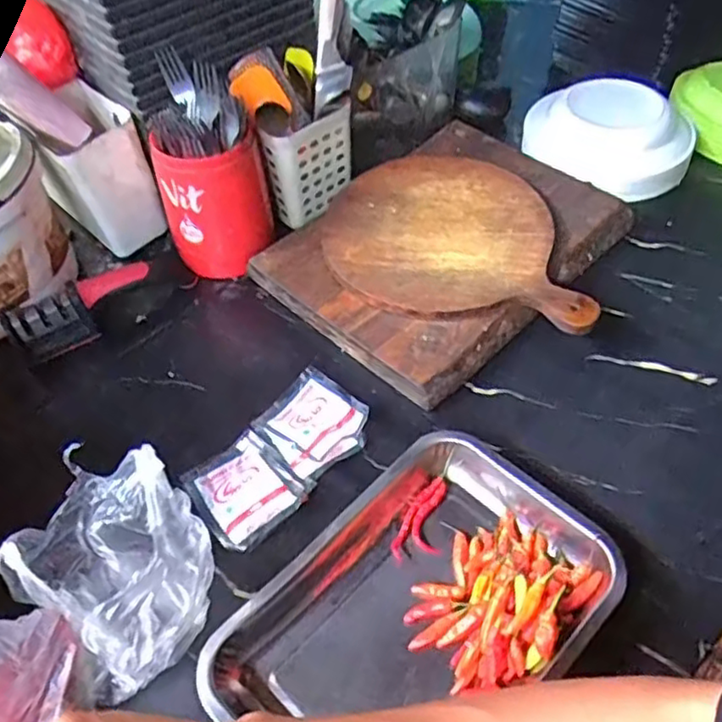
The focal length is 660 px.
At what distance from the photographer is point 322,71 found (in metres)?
0.746

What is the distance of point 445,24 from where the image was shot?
824 millimetres

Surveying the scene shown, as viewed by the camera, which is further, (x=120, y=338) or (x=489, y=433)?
(x=120, y=338)

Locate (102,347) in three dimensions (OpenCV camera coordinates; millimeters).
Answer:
(-295, -16, 757)

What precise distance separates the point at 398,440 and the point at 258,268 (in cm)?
27.4

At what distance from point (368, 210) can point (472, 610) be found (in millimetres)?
470

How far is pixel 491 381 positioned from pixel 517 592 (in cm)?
22.8

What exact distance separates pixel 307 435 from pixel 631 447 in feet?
1.004

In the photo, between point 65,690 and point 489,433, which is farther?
point 489,433

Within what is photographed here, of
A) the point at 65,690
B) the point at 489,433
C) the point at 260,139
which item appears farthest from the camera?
the point at 260,139

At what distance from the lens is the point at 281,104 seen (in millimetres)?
745

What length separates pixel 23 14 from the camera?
29.82 inches

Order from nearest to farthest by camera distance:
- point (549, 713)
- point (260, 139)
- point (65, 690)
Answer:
1. point (549, 713)
2. point (65, 690)
3. point (260, 139)

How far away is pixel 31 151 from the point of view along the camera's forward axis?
701 mm

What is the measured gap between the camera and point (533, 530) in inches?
22.19

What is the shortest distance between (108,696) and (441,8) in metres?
0.801

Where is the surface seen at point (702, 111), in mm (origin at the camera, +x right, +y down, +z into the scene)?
(440, -322, 855)

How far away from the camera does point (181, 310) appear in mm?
796

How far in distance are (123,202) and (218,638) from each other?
513mm

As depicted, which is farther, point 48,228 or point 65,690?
point 48,228

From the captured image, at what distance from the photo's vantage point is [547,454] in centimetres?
62.0

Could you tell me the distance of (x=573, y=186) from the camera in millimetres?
827

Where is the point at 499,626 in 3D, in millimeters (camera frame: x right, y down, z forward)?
(103, 198, 495)
